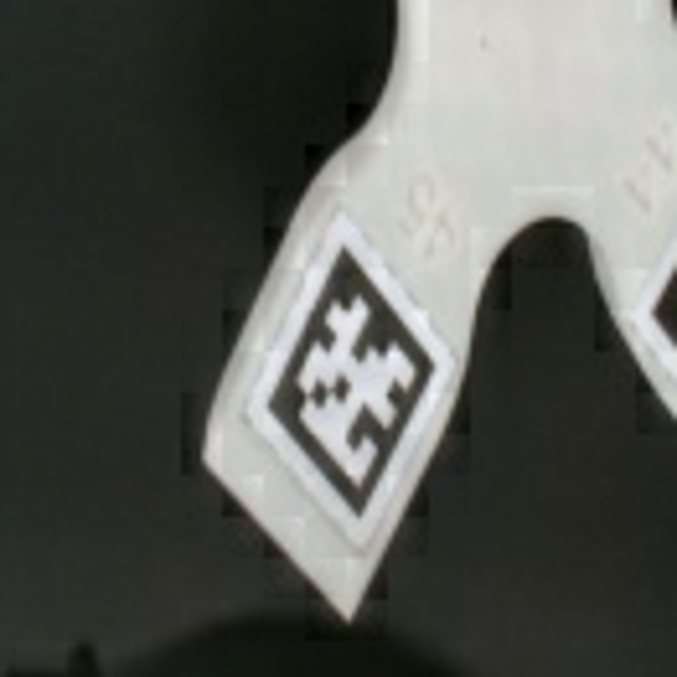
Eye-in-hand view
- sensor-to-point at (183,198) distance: 16.6cm
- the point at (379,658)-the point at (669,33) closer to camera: the point at (669,33)
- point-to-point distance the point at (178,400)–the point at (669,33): 10.5cm
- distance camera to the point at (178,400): 17.4cm
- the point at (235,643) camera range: 18.8cm
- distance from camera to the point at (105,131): 16.2cm
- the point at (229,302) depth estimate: 17.1cm
